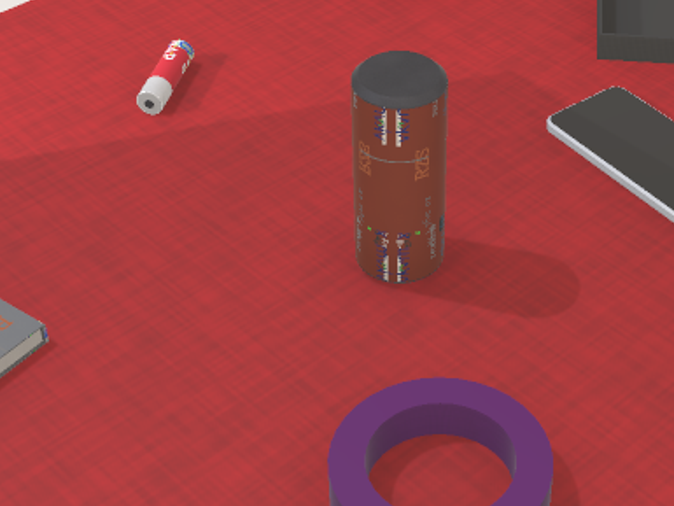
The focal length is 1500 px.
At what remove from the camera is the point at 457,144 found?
38.76 inches

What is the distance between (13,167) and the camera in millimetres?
978

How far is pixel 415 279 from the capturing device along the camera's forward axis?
0.88m

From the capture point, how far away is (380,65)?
32.24 inches

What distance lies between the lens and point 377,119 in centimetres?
80.5

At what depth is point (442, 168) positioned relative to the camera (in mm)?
840
